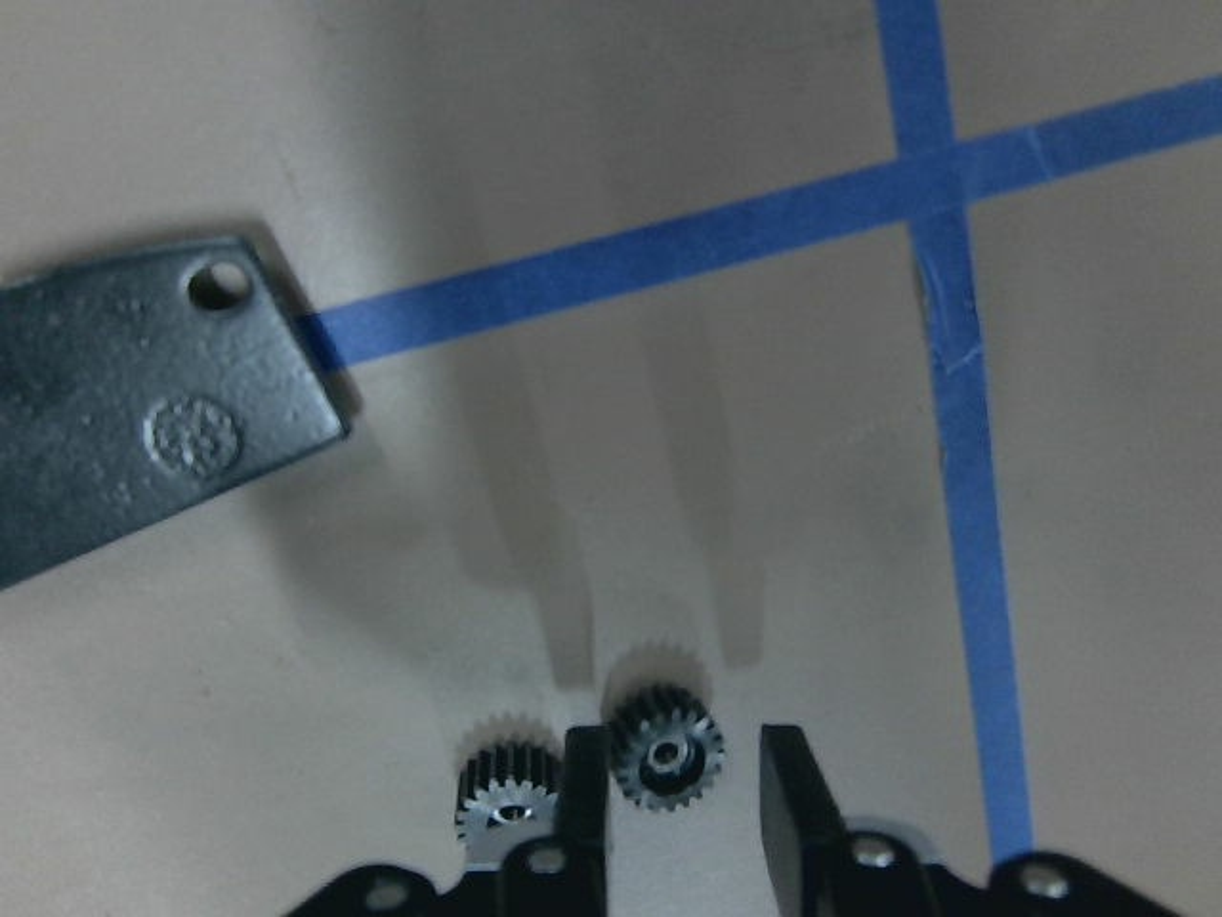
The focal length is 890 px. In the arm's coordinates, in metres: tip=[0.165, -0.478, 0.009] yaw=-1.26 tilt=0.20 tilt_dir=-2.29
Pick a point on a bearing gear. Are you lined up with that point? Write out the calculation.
Bearing gear: at (669, 746)
Where the gripper would land: (674, 742)
Error right in the picture ~ -0.001 m
Error up in the picture ~ -0.002 m
Picture right, in the arm's axes = (cos(yaw), sin(yaw)) = (cos(-1.26), sin(-1.26)) = (0.306, -0.952)
Picture up, in the arm's axes = (-sin(yaw), cos(yaw)) = (0.952, 0.306)
Move = error right * picture right + error up * picture up = -0.001 * (0.306, -0.952) + (-0.002) * (0.952, 0.306) = (-0.002, 0.000) m
New position = tip + move = (0.165, -0.478) + (-0.002, 0.000) = (0.163, -0.478) m
Distance to move = sqrt((-0.002)**2 + 0.000**2) = 0.002 m
Lined up (within 0.02 m)? 0.002 < 0.02, so yes
